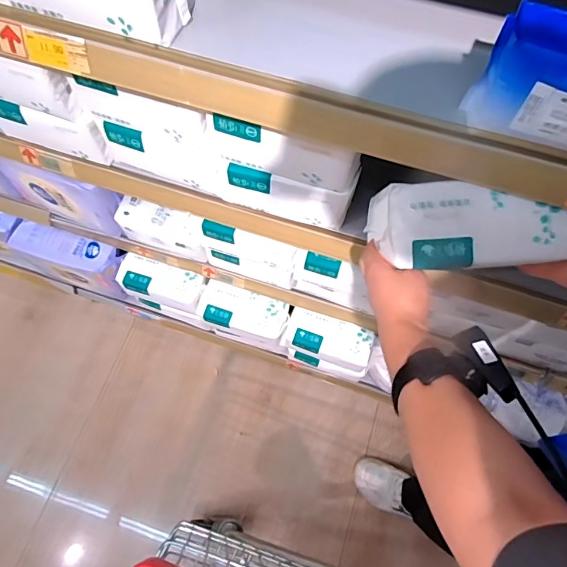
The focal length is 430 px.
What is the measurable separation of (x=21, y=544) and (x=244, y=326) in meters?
0.979

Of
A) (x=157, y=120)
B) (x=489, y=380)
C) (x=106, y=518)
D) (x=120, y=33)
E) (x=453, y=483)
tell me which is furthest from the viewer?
(x=106, y=518)

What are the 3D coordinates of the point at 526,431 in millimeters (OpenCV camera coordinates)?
(552, 335, 987)

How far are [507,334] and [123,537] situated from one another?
139.3cm

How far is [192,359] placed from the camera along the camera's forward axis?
136.3 cm

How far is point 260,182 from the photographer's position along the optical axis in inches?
25.24

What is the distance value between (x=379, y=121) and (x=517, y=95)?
130 mm

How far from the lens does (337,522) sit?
3.809 feet

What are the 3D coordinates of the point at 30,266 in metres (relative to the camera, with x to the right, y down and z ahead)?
(-0.727, -0.049, 1.248)

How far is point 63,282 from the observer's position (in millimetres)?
1259

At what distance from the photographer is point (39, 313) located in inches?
54.16

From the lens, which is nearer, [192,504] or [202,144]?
[202,144]

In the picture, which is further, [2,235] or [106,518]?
[106,518]

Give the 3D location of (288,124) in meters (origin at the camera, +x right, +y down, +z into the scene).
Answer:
(0.006, -0.178, 0.486)

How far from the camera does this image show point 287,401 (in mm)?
1291

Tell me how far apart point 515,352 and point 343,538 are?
2.160 ft

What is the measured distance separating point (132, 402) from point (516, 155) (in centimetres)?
114.8

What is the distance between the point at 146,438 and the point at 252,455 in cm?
30.1

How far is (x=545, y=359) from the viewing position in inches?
35.12

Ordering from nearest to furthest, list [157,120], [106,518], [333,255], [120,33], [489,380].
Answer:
1. [489,380]
2. [120,33]
3. [157,120]
4. [333,255]
5. [106,518]

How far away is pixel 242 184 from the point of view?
65.2cm

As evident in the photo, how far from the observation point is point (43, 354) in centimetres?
136.2

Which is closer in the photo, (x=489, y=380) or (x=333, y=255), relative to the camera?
(x=489, y=380)
